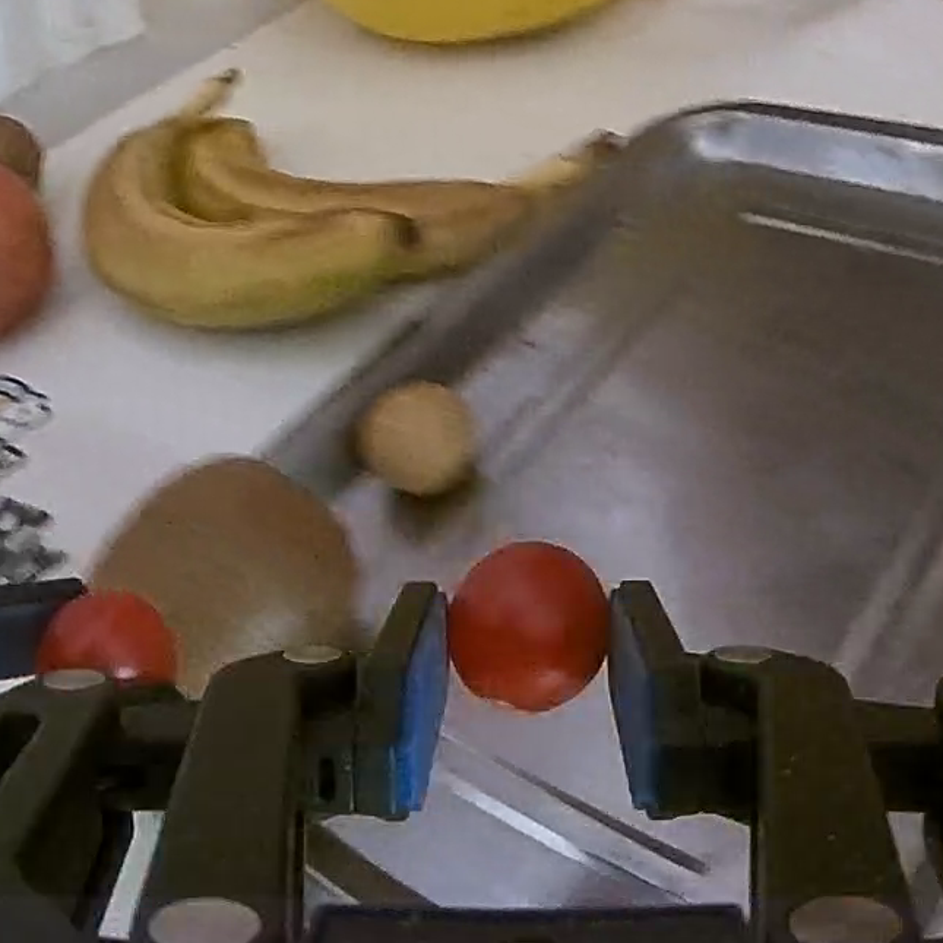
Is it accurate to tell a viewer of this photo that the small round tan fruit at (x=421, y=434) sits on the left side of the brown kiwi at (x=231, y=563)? no
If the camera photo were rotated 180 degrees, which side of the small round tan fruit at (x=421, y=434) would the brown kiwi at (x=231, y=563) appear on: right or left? right
